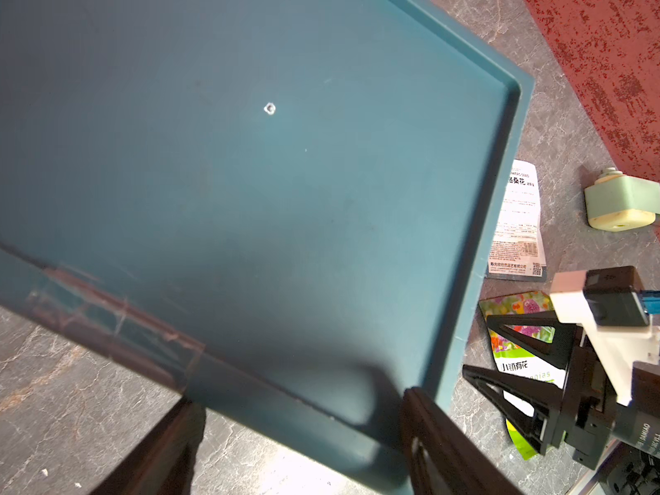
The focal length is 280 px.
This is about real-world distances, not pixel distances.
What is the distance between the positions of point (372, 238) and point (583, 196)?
0.562 meters

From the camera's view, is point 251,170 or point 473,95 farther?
point 473,95

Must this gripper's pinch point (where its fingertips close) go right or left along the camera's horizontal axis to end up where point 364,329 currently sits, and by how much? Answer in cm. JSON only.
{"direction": "right", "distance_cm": 2.2}

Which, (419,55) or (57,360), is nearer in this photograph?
(419,55)

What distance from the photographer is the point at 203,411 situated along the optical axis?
0.091 meters

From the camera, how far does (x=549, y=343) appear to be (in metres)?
0.331

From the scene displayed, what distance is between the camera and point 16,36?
0.081 m

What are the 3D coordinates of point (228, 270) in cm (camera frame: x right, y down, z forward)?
(-3.5, 0.7, 9.1)

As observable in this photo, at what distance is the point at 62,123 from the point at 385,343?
0.132 m

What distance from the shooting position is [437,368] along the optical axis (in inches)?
4.31

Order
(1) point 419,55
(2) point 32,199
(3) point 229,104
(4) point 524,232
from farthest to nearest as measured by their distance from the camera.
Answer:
(4) point 524,232 > (1) point 419,55 > (3) point 229,104 > (2) point 32,199

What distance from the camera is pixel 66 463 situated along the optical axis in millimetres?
223

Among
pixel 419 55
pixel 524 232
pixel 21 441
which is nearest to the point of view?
pixel 419 55

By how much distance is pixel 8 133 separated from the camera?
7.6 cm

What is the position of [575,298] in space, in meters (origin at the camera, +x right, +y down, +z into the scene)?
(0.187, 0.037, 0.233)

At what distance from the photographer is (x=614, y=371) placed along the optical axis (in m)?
0.240

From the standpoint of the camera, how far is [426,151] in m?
0.132

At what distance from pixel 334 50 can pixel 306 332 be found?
115mm

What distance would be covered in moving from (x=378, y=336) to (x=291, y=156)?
73 mm

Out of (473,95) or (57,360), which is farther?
(57,360)

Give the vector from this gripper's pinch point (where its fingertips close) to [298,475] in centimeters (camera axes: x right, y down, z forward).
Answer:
(-2.4, 17.0, 18.9)

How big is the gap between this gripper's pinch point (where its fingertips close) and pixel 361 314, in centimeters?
3.5

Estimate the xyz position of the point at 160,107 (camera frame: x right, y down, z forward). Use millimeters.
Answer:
(-62, -48, 95)

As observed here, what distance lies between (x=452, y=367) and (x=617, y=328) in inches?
7.72

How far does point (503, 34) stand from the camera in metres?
0.522

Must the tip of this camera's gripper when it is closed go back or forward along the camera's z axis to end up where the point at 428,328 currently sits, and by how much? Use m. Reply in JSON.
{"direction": "forward", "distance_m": 0.020}

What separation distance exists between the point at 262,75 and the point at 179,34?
3.4 cm
